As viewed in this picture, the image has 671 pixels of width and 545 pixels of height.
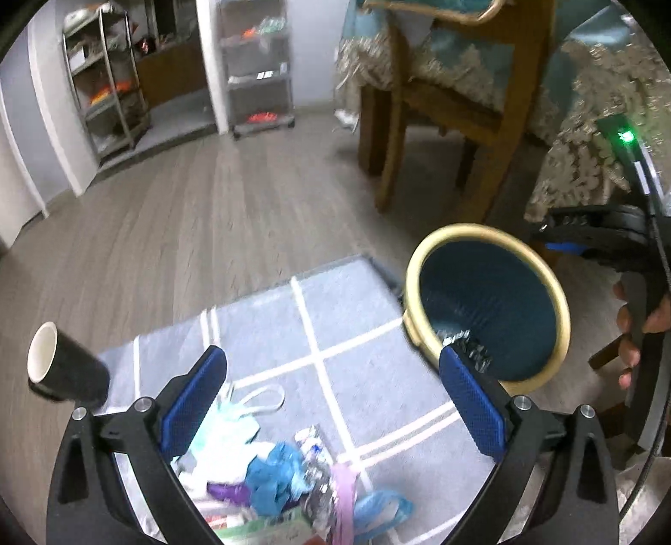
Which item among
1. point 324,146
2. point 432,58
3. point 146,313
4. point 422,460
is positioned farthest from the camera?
point 324,146

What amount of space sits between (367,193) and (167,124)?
2.027 meters

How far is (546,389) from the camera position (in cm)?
43.6

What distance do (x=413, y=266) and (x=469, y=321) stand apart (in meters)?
0.275

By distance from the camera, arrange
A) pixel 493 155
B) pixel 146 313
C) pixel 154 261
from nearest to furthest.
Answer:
pixel 493 155 → pixel 146 313 → pixel 154 261

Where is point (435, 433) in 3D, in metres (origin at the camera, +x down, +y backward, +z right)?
(0.169, -0.228, 0.106)

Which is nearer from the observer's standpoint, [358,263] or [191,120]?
[358,263]

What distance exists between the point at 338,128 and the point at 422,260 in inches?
46.80

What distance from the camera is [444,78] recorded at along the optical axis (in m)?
0.412

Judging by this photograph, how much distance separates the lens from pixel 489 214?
1.504 feet

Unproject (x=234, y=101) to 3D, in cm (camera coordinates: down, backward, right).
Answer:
(-94.4, -115.7, -55.0)

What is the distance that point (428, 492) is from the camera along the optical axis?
187mm

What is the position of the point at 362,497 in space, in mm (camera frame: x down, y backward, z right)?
(222, -191, 27)

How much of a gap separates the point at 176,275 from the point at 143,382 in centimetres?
47.0

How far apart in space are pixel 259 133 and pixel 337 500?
59.01 inches

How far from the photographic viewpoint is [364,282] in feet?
1.150

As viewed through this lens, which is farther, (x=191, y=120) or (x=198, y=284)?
(x=191, y=120)

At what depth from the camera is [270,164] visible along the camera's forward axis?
40.05 inches

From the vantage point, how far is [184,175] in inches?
40.15

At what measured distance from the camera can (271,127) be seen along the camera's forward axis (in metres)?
1.263

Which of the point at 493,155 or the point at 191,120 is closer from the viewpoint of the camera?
the point at 493,155

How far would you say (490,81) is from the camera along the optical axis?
327 mm

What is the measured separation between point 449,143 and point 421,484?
4.688 feet
